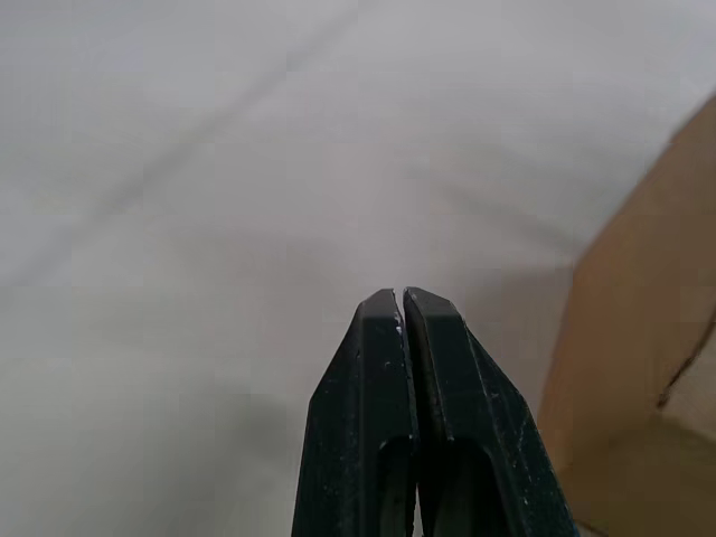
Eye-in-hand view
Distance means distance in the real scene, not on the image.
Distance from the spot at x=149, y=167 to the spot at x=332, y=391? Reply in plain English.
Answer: The direct distance between the spot at x=332, y=391 and the spot at x=149, y=167 works out to 15.2 centimetres.
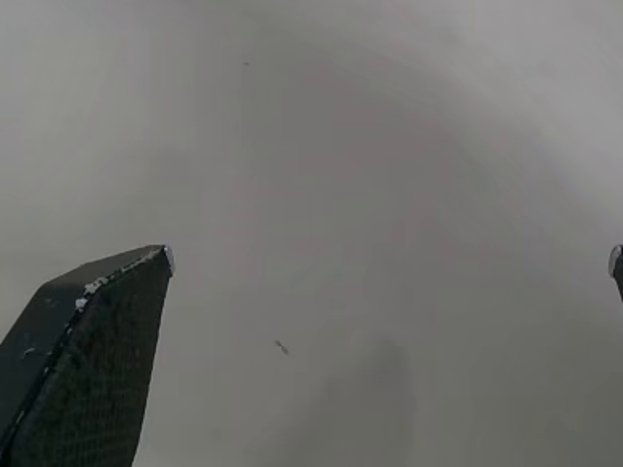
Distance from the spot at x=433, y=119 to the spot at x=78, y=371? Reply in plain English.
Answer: The direct distance between the spot at x=78, y=371 and the spot at x=433, y=119 works out to 10.5 centimetres.
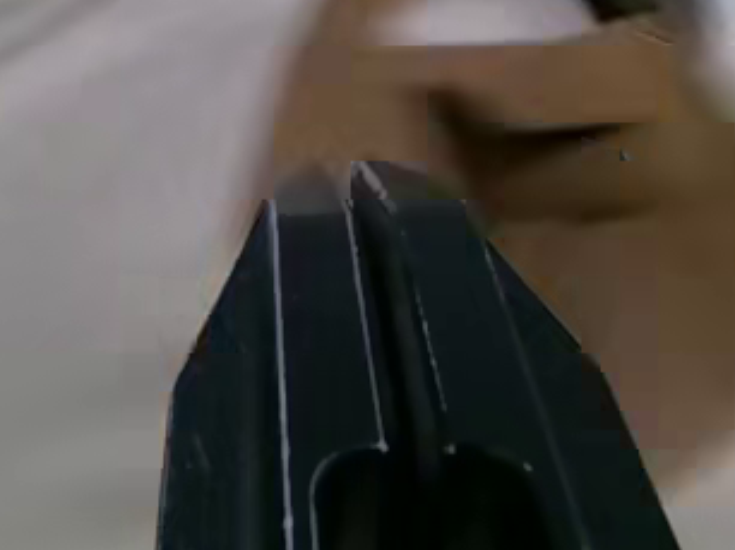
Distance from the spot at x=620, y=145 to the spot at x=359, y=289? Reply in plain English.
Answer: The direct distance between the spot at x=359, y=289 and the spot at x=620, y=145 works out to 13.8 centimetres.
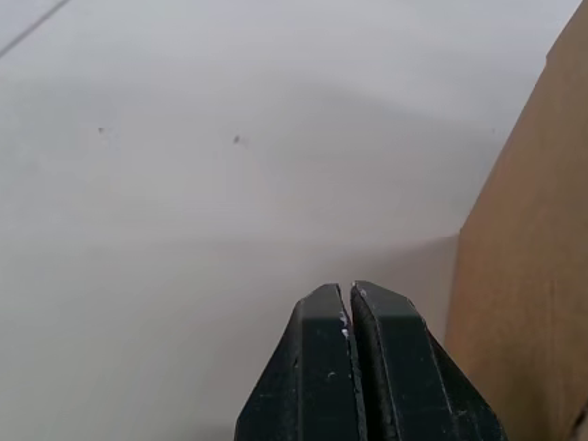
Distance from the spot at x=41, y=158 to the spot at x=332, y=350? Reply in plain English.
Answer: The direct distance between the spot at x=332, y=350 and the spot at x=41, y=158 works out to 12.5 centimetres.
